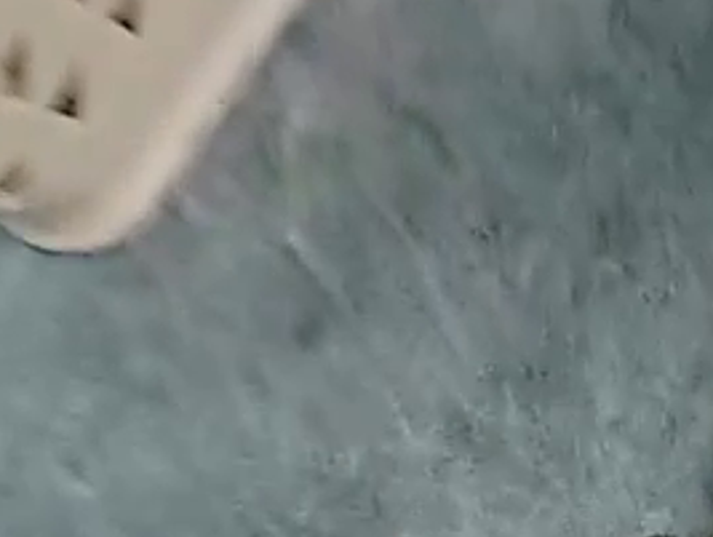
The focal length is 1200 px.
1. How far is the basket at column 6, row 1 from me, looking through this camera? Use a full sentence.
The depth at the basket at column 6, row 1 is 16.7 centimeters.
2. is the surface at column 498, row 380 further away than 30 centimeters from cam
no
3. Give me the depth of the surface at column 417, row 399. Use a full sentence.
The camera is separated from the surface at column 417, row 399 by 20.0 centimeters.
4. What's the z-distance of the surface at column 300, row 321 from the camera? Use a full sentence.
In this image, the depth of the surface at column 300, row 321 is roughly 20.9 centimeters.
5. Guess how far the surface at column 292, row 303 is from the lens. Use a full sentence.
Relative to the camera, the surface at column 292, row 303 sits at a depth of 21.0 centimeters.
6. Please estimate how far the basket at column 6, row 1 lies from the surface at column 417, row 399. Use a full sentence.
The Euclidean distance from the basket at column 6, row 1 to the surface at column 417, row 399 measures 8.4 centimeters.
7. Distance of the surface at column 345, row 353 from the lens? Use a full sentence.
By my estimate, the surface at column 345, row 353 is 20.5 centimeters from the camera.
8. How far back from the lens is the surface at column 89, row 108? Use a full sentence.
From where the picture was taken, the surface at column 89, row 108 is about 19.6 centimeters away.
